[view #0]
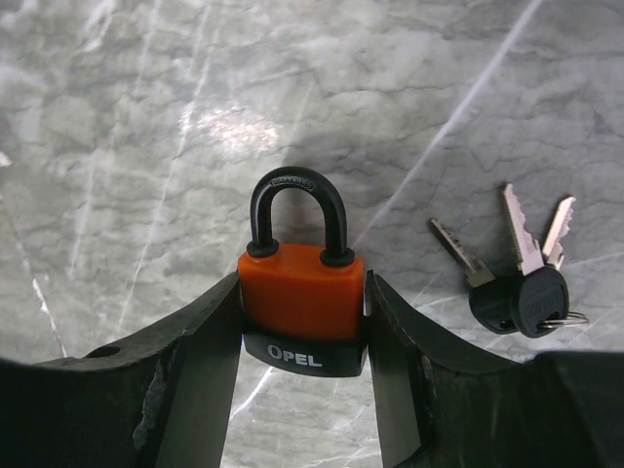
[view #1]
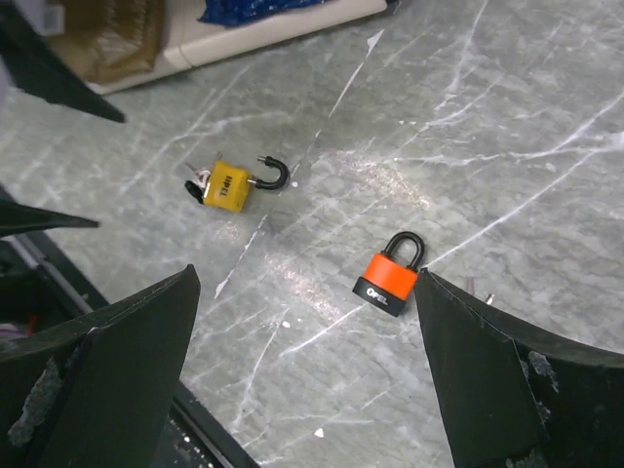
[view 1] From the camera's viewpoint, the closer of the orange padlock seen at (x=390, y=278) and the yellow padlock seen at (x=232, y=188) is the orange padlock.
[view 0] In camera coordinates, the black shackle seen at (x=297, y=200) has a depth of 14.0 centimeters.
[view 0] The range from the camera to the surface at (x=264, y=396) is 20.9 centimeters.
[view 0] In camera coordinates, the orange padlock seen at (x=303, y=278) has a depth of 12.0 centimeters.
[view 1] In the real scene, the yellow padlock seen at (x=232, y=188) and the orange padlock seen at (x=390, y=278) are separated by 18.4 centimeters, point to point.
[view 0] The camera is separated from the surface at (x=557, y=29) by 10.1 centimeters.
